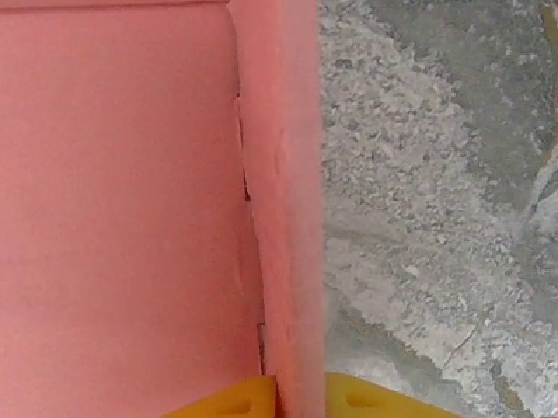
### How far back from the lens is the point at (86, 192), in inches?
approx. 3.8 inches

### what is distance of the point at (213, 55) to the camera
In inches, please.
approx. 3.8 inches

### Verify: the point at (332, 326) has smaller depth from the camera than the point at (11, 62). Reply YES or NO.
NO

### What's the depth to the point at (331, 334), in inches?
approx. 4.5 inches

